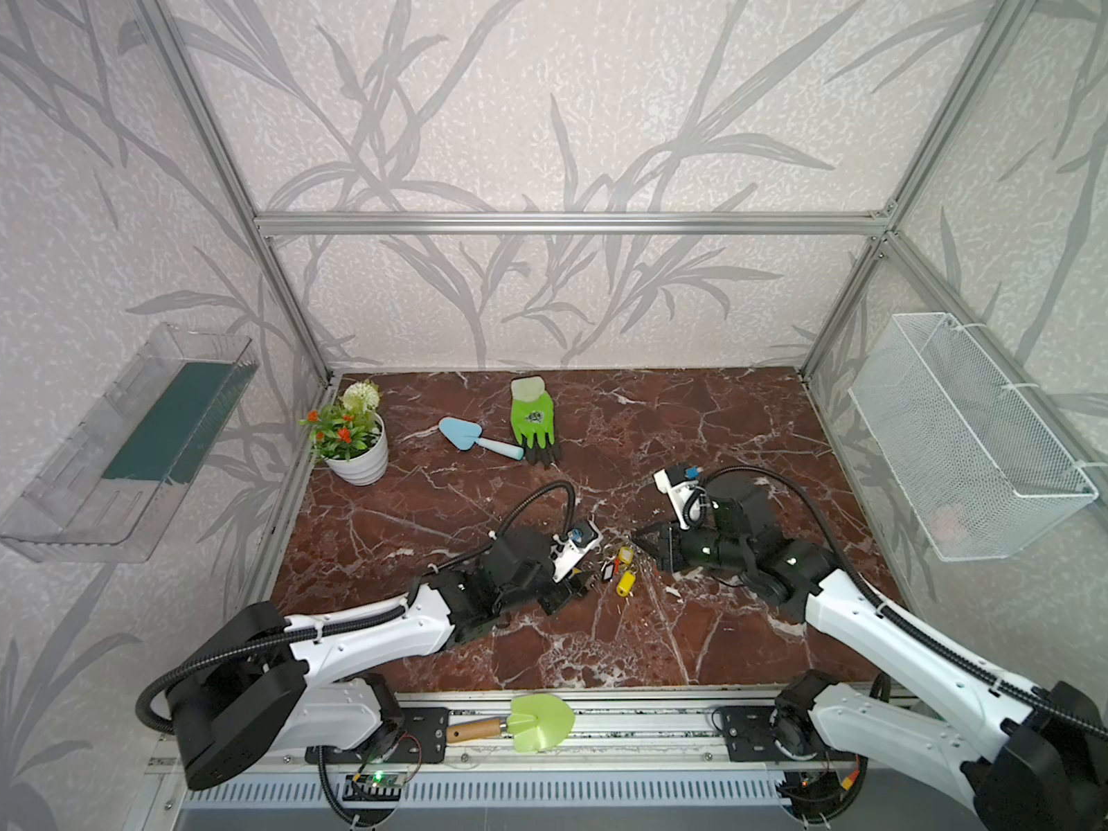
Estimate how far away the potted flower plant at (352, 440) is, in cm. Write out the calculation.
Actual span ≈ 13.9 cm
Edge pixels: (318, 456), (385, 423)
Span in pixels = √((385 − 318)² + (456 − 423)²) = 75 px
Focal length ≈ 510 px
Distance = focal length × actual span / span in pixels = 510 × 13.9 / 75 = 94.5 cm
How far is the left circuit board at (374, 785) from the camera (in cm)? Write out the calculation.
Actual span ≈ 8.2 cm
Edge pixels: (344, 785), (404, 785)
Span in pixels = 404 − 344 = 60 px
Distance = focal length × actual span / span in pixels = 510 × 8.2 / 60 = 69.7 cm
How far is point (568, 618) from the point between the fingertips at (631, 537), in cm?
19.8
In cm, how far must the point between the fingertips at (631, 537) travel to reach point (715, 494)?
19.8
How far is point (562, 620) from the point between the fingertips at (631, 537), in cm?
20.5
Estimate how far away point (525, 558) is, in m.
0.614
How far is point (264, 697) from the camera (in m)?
0.412
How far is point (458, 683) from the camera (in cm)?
80.2
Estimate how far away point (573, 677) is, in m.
0.807
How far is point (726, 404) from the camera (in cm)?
117.1
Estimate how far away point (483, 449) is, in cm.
108.9
